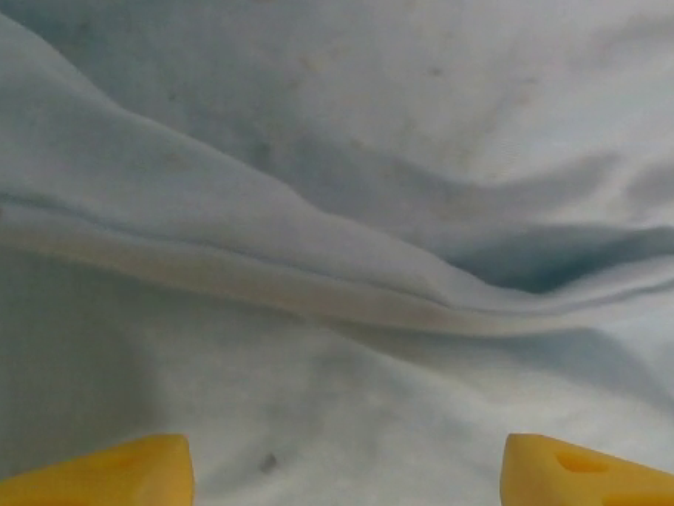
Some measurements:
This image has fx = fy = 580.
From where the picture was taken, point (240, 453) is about one hundred eighteen millimetres away.
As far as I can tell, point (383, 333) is one hundred twenty-eight millimetres from the camera.
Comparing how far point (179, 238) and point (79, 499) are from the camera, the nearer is point (79, 499).
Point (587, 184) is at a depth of one hundred forty-six millimetres.
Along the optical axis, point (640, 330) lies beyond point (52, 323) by sixty-one millimetres.
